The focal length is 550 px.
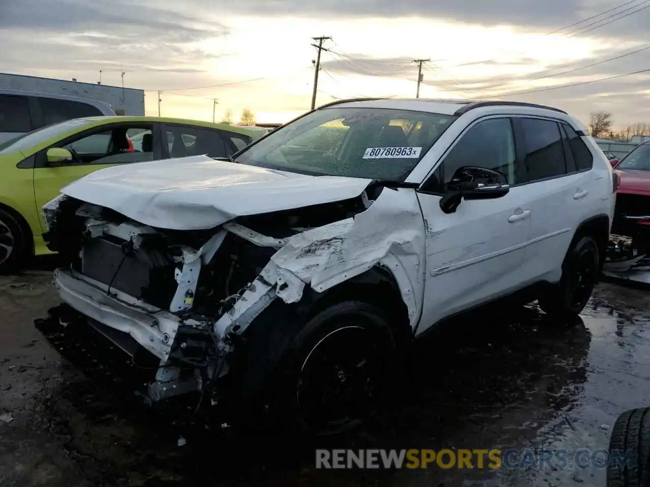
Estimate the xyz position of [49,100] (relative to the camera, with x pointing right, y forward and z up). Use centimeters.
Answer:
(-445, 888, 231)

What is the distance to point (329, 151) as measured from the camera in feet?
12.2

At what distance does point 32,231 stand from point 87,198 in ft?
9.89

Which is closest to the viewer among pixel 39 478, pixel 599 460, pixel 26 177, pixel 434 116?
pixel 39 478

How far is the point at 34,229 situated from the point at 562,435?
16.5 feet

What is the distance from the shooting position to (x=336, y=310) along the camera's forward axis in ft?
8.61

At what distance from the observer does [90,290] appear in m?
2.99

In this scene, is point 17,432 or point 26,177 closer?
point 17,432

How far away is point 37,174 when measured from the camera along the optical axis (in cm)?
555

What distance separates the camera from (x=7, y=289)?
5039 millimetres

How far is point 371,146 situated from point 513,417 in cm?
191

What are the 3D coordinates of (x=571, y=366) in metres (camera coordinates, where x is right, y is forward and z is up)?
(1.89, 4.22, -0.94)

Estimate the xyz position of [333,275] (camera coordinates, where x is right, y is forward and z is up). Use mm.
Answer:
(39, 2541, -147)

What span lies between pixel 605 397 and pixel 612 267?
376cm

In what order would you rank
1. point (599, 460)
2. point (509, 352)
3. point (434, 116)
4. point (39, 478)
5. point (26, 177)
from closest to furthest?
1. point (39, 478)
2. point (599, 460)
3. point (434, 116)
4. point (509, 352)
5. point (26, 177)

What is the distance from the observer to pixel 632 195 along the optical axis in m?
7.16

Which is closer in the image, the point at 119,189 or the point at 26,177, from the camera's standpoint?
the point at 119,189

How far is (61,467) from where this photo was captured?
2619 mm

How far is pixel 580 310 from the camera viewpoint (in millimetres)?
5176

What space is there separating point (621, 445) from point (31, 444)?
2.81 m

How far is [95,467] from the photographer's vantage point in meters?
2.63

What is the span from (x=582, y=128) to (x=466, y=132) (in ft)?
6.81

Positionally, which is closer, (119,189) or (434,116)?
(119,189)
